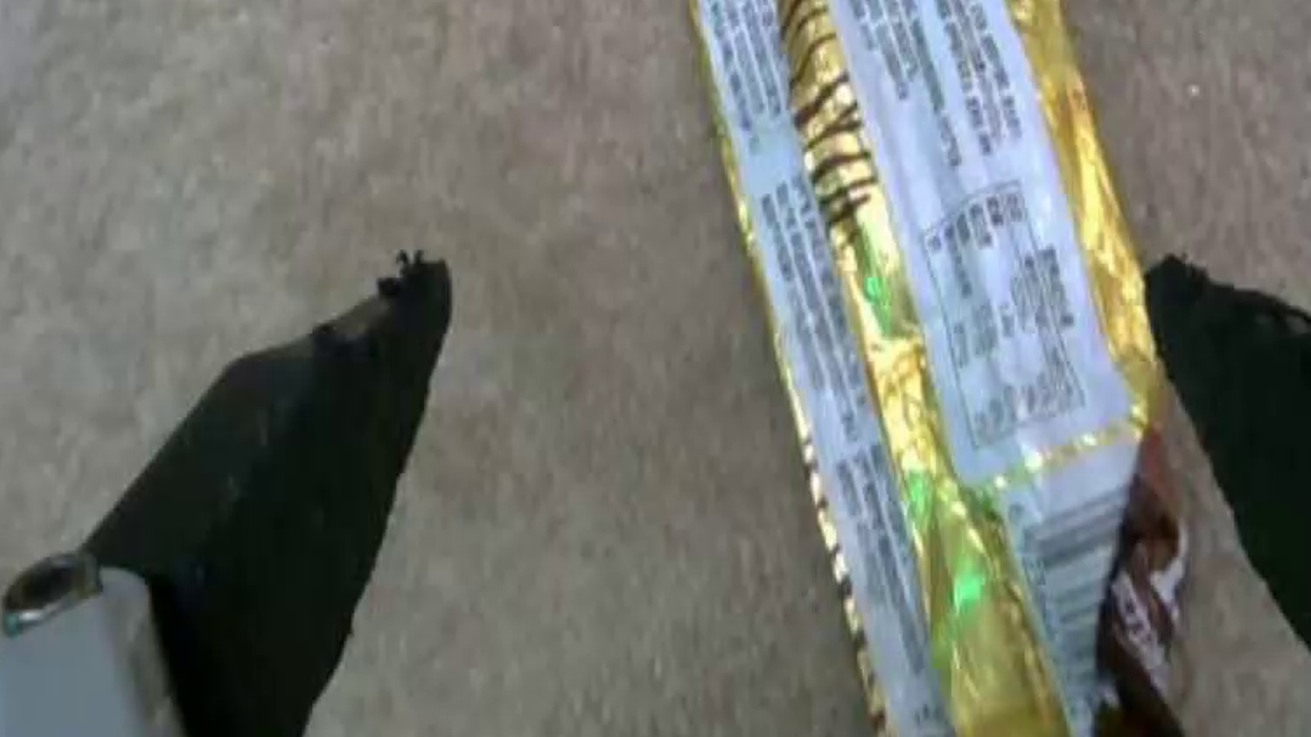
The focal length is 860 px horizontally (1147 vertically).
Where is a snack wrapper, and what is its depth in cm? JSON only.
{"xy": [908, 240], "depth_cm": 16.7}
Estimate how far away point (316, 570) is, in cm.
8.7
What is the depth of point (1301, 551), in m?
0.094
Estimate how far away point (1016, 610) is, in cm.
15.4
